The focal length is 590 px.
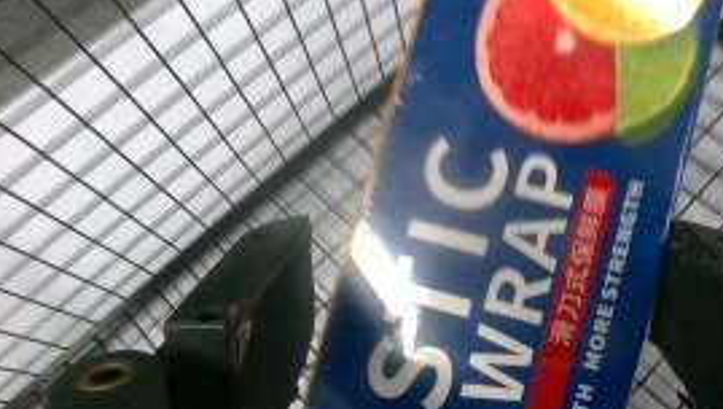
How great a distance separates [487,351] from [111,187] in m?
0.130

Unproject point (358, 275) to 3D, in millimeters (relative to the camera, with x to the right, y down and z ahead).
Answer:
(0, 12, 99)

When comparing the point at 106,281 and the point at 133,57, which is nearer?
the point at 133,57

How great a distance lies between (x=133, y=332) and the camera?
0.210 meters

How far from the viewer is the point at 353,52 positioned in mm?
212

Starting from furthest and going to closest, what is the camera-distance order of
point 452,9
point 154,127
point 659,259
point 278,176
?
1. point 278,176
2. point 154,127
3. point 452,9
4. point 659,259

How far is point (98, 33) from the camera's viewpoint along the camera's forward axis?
0.146m

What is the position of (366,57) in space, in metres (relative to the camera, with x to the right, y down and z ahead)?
(0.003, -0.054, 0.219)

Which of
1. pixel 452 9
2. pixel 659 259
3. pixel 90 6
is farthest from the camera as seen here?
pixel 90 6

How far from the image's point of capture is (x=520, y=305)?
92mm

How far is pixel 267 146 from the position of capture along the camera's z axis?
0.213 m

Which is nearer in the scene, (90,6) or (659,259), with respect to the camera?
(659,259)

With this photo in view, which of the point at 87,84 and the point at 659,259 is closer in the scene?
the point at 659,259

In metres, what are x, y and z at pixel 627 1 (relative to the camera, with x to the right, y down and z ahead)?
(0.046, -0.035, 0.097)

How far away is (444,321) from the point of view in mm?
94

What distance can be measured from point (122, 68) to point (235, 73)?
0.035m

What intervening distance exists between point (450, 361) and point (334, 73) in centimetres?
14.3

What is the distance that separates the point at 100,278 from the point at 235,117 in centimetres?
6.9

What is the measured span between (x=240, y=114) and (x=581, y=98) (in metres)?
0.125

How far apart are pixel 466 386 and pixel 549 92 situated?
1.99 inches

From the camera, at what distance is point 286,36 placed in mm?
186

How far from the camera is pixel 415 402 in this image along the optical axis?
9.2cm

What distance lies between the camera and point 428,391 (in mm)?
92
